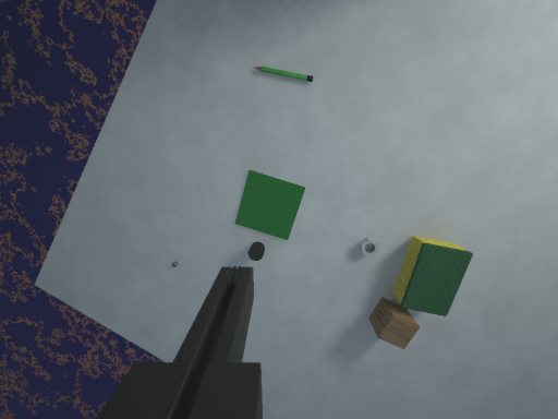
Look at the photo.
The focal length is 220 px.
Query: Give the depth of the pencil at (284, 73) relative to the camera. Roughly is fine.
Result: 319 millimetres.
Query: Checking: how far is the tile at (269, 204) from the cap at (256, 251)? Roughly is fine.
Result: 81 millimetres.
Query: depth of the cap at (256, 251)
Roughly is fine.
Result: 368 millimetres.
